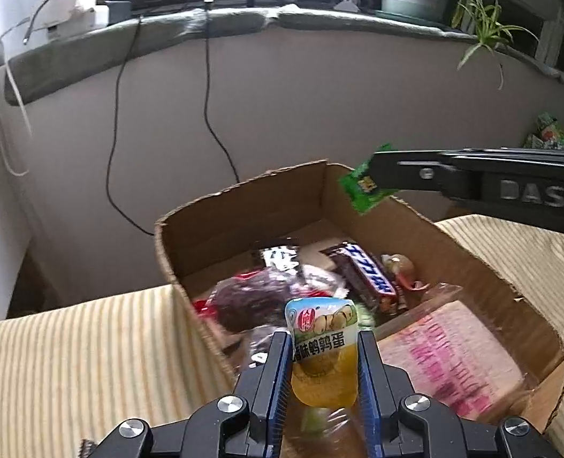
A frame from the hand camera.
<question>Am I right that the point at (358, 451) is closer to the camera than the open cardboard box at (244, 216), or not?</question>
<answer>Yes.</answer>
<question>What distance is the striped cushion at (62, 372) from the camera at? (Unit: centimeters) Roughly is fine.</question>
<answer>19 centimeters.</answer>
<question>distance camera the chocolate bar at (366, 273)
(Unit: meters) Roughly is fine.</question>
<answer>0.23 meters.</answer>
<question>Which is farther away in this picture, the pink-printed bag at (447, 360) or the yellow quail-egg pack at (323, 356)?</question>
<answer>The pink-printed bag.</answer>
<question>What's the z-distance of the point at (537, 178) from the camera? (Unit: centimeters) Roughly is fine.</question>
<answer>7 centimeters.</answer>
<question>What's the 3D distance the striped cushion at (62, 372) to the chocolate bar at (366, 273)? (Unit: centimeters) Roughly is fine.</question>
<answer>25 centimeters.</answer>
